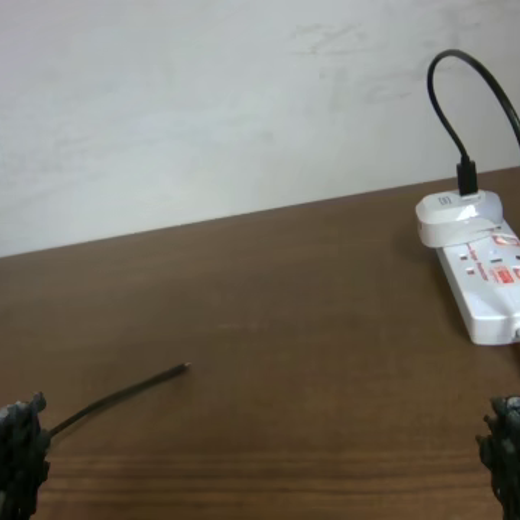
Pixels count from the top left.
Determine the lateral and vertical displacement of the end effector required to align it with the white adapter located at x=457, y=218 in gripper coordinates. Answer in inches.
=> It's 6.2 inches right and 2.4 inches down.
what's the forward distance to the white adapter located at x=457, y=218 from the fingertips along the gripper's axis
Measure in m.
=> About 0.302 metres along the axis.
